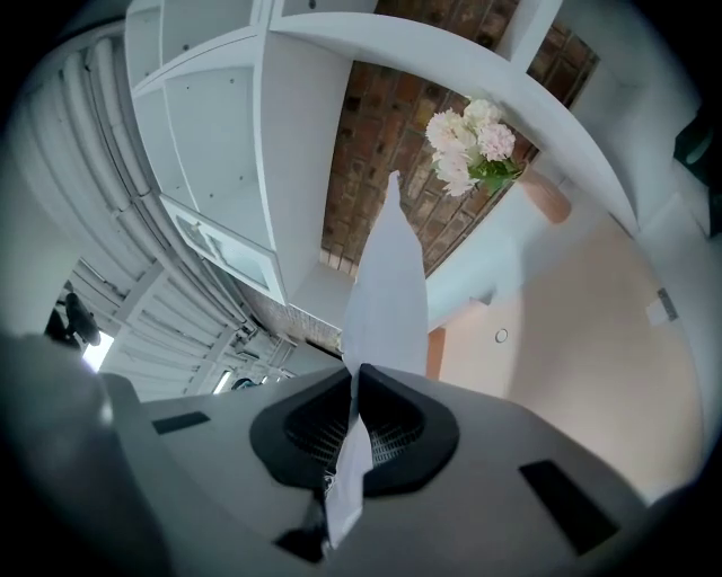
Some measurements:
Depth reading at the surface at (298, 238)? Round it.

47 cm

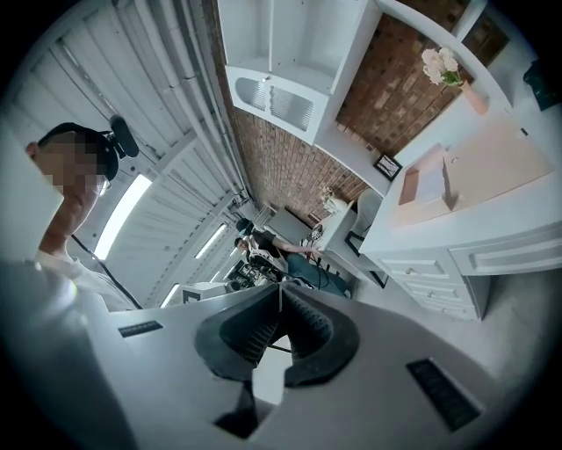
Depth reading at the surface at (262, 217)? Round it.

355 cm

